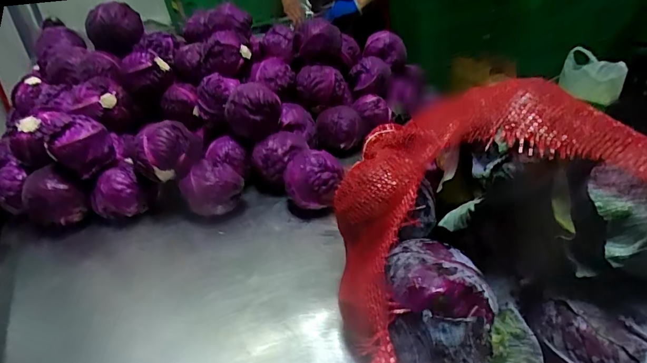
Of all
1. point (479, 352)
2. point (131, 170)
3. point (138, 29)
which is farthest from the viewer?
point (138, 29)

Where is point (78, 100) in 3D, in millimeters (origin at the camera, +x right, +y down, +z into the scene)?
(-619, -204, 1031)

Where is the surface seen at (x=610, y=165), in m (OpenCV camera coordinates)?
(0.268, -0.014, 0.381)

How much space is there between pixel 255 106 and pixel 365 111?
1.173ft

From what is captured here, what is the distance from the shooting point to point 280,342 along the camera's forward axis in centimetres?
57.2

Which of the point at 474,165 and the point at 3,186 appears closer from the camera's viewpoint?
the point at 474,165

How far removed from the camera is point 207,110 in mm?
1090

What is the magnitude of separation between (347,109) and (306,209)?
1.325 ft

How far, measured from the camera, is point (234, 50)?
1.30 m

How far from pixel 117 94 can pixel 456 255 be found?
100.0 cm

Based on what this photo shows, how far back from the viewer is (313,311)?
2.014 feet

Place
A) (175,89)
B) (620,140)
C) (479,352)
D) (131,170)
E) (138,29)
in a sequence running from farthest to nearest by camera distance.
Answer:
(138,29), (175,89), (131,170), (620,140), (479,352)

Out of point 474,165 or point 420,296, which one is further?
point 474,165

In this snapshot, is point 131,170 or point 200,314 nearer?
point 200,314

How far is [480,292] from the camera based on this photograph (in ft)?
1.25

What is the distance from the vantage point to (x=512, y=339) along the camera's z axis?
1.246ft

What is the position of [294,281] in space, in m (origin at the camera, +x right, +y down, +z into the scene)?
(-0.047, 0.165, 0.673)

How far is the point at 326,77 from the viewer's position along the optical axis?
4.327 ft

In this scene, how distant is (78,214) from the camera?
875 mm

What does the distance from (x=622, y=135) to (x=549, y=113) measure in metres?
0.07

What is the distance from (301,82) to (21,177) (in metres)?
0.84

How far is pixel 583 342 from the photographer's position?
0.39 meters

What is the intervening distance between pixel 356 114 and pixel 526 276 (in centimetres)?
73.9
